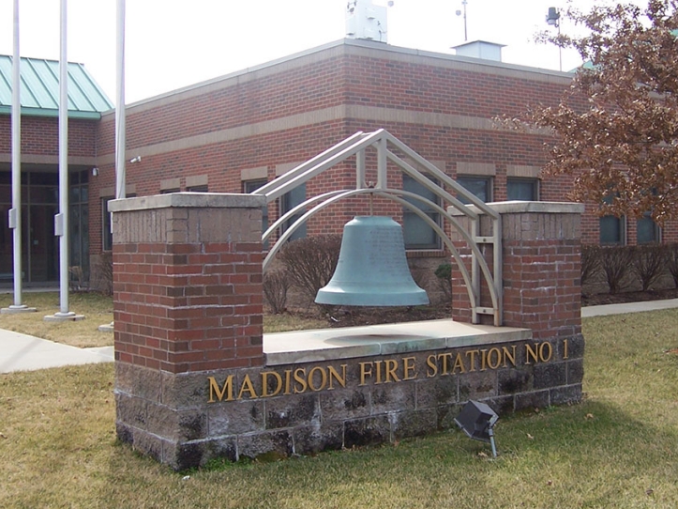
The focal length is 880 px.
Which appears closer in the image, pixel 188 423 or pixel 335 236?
pixel 188 423

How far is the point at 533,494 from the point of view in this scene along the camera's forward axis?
4932 mm

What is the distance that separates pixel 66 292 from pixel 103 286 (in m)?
6.34

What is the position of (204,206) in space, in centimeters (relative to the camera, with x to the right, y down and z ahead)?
(-82, -30, 543)

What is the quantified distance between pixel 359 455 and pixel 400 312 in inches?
325

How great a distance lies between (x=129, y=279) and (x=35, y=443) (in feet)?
4.49

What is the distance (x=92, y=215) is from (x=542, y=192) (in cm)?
1202

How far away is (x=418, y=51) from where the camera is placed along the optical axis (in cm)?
1511

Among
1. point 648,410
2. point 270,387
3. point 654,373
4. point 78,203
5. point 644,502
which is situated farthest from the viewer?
point 78,203

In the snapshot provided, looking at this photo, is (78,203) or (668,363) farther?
(78,203)

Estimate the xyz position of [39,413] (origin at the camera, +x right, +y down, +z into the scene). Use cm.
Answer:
(-235, 125, 699)

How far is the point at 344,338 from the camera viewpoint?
6451 millimetres

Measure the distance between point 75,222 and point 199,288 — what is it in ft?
67.0

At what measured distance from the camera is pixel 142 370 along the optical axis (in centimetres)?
572

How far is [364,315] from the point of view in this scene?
13539 mm

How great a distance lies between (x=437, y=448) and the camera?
19.3 feet

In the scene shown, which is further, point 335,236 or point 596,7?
point 335,236

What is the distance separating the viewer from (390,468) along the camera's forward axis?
17.8 ft

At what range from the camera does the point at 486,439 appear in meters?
5.91

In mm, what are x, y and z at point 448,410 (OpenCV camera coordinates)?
(793, 1127, 6379)

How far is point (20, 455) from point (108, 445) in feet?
1.83

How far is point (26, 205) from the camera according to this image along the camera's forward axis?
990 inches

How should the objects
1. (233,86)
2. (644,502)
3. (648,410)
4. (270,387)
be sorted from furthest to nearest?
(233,86) → (648,410) → (270,387) → (644,502)
